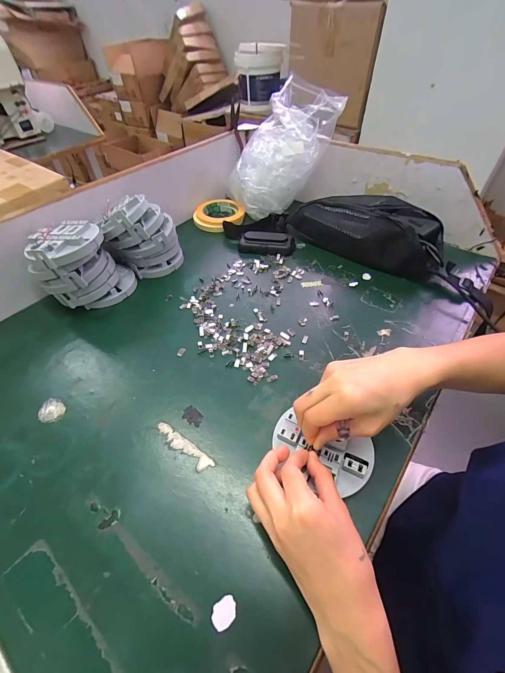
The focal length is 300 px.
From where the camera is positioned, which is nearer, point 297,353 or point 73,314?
point 297,353

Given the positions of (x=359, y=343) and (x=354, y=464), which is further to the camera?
(x=359, y=343)

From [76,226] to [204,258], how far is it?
0.710 ft

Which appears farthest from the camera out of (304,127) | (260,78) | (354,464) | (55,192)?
(260,78)

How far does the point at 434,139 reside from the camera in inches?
52.10

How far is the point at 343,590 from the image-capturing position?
20.9 centimetres

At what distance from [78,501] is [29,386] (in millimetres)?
180

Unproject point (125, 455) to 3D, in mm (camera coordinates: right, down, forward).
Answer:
(-138, 130, 328)

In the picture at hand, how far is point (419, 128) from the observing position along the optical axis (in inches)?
48.75

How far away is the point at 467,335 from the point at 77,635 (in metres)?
0.552

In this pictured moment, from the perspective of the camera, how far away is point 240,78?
1.451 m

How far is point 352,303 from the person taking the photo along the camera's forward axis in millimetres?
482

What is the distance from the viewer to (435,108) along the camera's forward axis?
1198 millimetres

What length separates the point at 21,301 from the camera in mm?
489

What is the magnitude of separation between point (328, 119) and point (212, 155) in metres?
0.243

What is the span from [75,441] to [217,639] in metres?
0.235

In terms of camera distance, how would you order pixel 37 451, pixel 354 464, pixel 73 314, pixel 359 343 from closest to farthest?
pixel 354 464, pixel 37 451, pixel 359 343, pixel 73 314

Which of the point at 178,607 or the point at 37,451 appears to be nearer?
the point at 178,607

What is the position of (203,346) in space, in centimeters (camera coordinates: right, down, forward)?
(-7.0, 1.4, 42.7)

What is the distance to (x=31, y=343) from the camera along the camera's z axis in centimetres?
44.6

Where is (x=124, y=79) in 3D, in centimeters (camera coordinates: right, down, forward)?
(-81.6, -164.2, 191.7)

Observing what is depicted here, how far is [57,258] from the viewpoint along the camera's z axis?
0.400 metres

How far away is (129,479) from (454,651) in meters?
0.298
